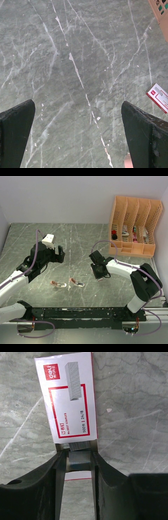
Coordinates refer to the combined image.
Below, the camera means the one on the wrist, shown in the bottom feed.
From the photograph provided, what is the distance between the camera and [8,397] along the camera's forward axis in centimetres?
12.4

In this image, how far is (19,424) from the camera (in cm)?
13.6

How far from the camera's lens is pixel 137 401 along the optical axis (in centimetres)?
13.1

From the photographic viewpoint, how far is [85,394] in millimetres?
112

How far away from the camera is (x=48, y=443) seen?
147 millimetres

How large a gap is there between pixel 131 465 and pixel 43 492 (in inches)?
4.71

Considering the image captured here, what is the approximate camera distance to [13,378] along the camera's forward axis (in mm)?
117

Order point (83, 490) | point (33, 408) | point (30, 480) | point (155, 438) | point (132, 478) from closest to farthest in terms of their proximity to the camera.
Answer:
point (132, 478), point (30, 480), point (33, 408), point (155, 438), point (83, 490)

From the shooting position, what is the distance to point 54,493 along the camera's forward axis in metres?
0.091

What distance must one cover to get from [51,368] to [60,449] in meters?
0.075

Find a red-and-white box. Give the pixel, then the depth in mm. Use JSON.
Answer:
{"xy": [71, 400], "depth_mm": 114}

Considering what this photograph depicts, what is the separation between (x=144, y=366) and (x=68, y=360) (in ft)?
0.196

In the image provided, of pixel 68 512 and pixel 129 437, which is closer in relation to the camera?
pixel 129 437

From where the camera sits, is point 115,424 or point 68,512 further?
point 68,512

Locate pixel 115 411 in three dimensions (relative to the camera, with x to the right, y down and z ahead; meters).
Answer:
(0.028, -0.022, 0.134)

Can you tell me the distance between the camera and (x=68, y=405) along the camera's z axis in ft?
0.382

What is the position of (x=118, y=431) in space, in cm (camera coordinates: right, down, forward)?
(3.2, -0.4, 14.4)

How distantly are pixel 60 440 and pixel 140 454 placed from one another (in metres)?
0.085
